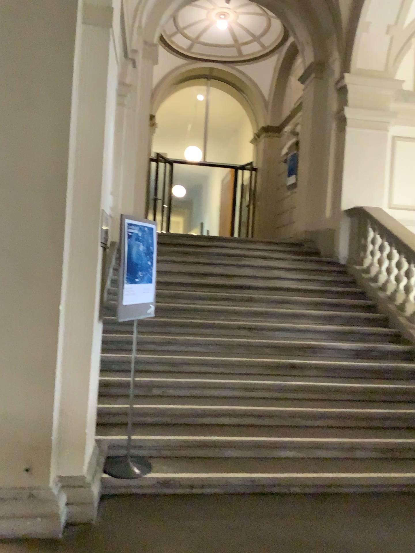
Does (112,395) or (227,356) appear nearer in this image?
(112,395)

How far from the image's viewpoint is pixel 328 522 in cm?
296

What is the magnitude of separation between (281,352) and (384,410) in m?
1.16

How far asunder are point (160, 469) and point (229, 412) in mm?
846

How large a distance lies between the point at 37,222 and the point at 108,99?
0.95 metres

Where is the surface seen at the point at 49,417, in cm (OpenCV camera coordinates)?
(-93, 87, 273)

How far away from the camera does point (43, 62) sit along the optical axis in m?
2.72

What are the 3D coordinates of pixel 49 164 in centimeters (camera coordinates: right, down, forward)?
(-93, -63, 273)

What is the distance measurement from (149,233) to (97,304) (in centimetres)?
70

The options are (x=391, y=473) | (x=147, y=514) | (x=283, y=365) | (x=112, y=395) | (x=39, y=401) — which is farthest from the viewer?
(x=283, y=365)

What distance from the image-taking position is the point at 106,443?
3.55 meters

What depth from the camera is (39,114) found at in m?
2.72

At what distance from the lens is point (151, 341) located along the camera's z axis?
473cm

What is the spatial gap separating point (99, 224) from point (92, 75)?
3.09 ft

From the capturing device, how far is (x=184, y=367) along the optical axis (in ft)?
14.6

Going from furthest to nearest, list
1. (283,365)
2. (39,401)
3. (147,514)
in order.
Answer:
1. (283,365)
2. (147,514)
3. (39,401)

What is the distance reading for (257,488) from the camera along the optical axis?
10.8ft

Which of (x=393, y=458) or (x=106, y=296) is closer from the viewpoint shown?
(x=106, y=296)

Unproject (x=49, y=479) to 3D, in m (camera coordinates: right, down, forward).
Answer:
(-0.94, 1.25, 2.74)

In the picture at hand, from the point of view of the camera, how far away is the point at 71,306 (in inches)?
114

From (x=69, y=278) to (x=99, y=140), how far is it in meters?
0.91

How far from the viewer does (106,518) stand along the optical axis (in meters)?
2.89

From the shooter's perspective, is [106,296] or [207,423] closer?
[106,296]
